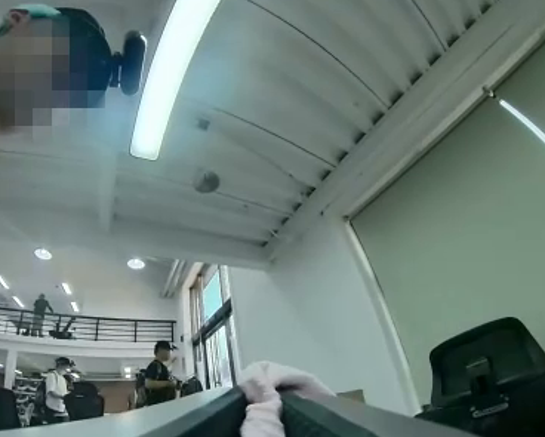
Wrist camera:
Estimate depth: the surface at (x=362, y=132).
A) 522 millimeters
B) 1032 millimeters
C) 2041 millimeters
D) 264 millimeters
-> C)
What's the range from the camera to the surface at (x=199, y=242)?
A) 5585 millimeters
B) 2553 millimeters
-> B)
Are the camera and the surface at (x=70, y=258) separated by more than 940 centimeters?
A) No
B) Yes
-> A)
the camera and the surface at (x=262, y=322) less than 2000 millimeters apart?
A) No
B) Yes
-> A)
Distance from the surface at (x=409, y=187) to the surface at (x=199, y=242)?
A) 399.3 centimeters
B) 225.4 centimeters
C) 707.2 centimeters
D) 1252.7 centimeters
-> B)
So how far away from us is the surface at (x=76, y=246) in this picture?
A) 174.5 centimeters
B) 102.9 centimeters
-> A)
